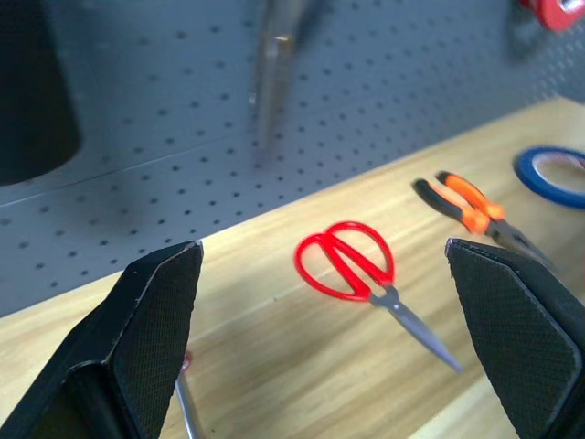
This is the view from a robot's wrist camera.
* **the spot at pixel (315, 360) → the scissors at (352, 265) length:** 9.9 cm
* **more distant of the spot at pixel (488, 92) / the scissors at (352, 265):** the spot at pixel (488, 92)
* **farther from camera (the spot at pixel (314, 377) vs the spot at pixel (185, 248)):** the spot at pixel (314, 377)
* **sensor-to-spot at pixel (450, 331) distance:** 29.1 cm
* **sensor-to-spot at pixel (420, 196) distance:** 40.8 cm
